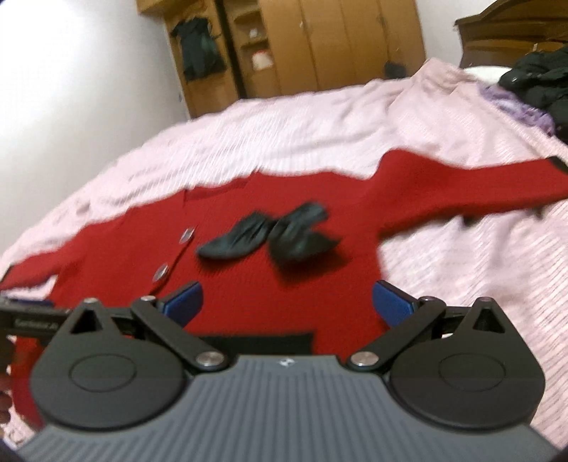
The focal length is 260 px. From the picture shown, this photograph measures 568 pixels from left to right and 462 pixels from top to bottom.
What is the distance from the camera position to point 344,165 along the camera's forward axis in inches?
16.32

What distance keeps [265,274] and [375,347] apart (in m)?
0.178

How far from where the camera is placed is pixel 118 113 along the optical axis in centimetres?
210.1

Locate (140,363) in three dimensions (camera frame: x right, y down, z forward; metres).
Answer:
(-0.035, 0.034, 0.049)

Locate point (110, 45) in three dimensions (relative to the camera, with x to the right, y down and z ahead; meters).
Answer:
(-1.838, -1.806, 1.830)

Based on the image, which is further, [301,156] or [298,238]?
[301,156]

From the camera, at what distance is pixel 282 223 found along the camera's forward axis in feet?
0.953

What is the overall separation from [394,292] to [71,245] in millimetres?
529

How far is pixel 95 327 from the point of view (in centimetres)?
6.8

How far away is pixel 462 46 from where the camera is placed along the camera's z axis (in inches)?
49.82

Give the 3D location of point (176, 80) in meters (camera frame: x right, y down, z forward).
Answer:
(-1.527, -1.909, 3.043)

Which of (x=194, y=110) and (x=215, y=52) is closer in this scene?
(x=215, y=52)

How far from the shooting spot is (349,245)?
0.760ft

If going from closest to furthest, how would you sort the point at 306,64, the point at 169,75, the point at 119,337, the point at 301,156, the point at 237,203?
the point at 119,337 < the point at 237,203 < the point at 301,156 < the point at 306,64 < the point at 169,75

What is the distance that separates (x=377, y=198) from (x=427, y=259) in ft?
0.339

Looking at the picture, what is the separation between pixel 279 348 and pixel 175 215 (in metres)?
0.303

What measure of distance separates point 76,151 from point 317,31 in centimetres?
250.2

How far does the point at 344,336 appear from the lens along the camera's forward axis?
6.24 inches

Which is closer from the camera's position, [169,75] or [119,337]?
[119,337]

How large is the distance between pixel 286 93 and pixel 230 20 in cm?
135.2

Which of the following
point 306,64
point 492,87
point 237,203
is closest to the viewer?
point 237,203

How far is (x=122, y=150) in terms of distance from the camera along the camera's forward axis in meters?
2.176

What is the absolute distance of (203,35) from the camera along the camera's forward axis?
8.163 ft
